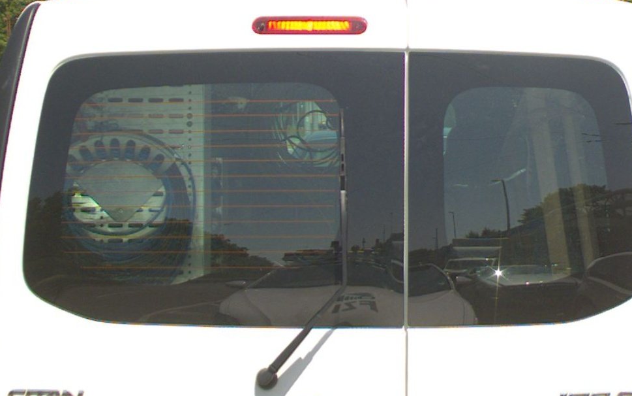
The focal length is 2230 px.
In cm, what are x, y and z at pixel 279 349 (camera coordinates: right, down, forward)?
(-7, 30, 444)

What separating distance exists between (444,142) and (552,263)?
50 centimetres

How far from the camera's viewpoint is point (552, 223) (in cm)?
489

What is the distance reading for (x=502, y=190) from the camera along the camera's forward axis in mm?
5208

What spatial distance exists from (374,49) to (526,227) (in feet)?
3.46

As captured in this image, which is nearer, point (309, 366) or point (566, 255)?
point (309, 366)

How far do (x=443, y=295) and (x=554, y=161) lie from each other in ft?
1.60

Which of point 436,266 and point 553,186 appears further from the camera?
point 553,186

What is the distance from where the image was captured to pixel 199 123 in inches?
191

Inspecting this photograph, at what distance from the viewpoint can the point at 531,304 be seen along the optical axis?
4611 mm

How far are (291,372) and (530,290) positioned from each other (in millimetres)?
889

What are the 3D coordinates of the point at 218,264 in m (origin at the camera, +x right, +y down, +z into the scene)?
(-0.20, 0.13, 4.51)

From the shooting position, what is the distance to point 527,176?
5.21 metres

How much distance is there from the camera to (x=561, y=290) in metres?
5.00

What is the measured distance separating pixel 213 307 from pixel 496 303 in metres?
0.57

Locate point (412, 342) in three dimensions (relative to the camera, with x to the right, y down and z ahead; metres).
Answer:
(0.19, 0.28, 4.38)

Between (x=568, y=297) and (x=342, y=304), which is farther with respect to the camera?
(x=568, y=297)

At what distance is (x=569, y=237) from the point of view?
15.4ft

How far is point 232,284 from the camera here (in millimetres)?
5081

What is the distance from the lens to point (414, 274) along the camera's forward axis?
4397mm

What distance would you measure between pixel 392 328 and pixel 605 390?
0.44m
